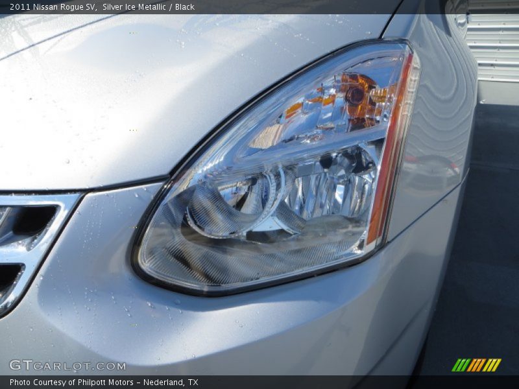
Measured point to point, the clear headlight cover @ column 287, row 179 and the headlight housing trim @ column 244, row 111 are 0.13 m apart.
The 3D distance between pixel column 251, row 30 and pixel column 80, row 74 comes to 0.30 m.
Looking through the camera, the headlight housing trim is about 1.24 m away.
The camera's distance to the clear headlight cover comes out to 1.25 m.
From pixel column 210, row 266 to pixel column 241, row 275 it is 0.05 m.
